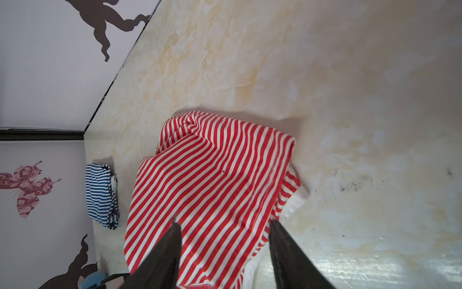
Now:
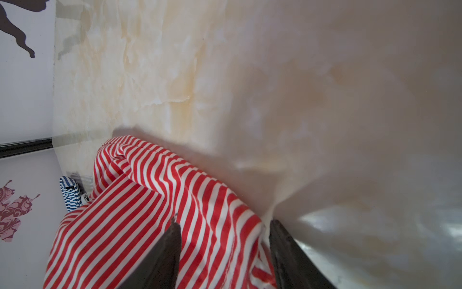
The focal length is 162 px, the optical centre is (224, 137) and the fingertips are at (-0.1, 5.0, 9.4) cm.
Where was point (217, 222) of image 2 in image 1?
[265, 148]
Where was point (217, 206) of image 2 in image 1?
[266, 138]
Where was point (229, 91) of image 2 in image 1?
[279, 77]
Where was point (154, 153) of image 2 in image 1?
[219, 117]
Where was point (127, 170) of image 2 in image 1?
[195, 130]
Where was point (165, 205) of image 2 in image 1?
[220, 152]
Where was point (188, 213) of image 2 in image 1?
[241, 151]
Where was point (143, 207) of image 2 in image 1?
[204, 154]
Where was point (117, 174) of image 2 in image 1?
[183, 135]
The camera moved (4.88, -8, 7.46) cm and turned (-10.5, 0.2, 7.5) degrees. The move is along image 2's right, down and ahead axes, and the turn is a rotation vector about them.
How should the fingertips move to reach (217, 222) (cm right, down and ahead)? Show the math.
Match in image 1: (265, 148)
Lens distortion: small
With the camera's turn undone = (265, 148) rotated by (10.5, -0.2, -7.5) degrees = (264, 113)
Disparity in y = 113 - 222 = -109 px
Pixels from centre = 113 - 137 = -24 px
Depth = (focal length * move down - pixels from centre * move ahead) / disparity = (162 * (-8) - (-24) * 7.46) / (-109) = (-1296 - (-179.04)) / (-109) = -1116.96 / (-109) = 10.2 cm
Right of the camera ≈ -0.4 cm
Down from the camera ≈ 5.0 cm
From the fingertips = (right, down, depth) - fingertips = (-0.4, 5.0, 10.2) - (-0.1, 5.0, 9.4) = (-0.3, 0.0, 0.8) cm
Would closing now pinch that exact spot? maybe
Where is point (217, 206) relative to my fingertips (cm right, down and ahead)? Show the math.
Match in image 1: (266, 138)
Lens distortion: small
With the camera's turn undone = (266, 138) rotated by (10.5, -0.2, -7.5) degrees = (264, 102)
Disparity in y = 102 - 206 = -104 px
Pixels from centre = 102 - 137 = -35 px
Depth = (focal length * move down - pixels from centre * move ahead) / disparity = (162 * (-8) - (-35) * 7.46) / (-104) = (-1296 - (-261.1)) / (-104) = -1034.9 / (-104) = 10.0 cm
Right of the camera ≈ -0.5 cm
Down from the camera ≈ 4.0 cm
From the fingertips = (right, down, depth) - fingertips = (-0.5, 4.0, 10.0) - (-0.1, 5.0, 9.4) = (-0.4, -1.0, 0.6) cm
Would closing now pinch that exact spot? maybe
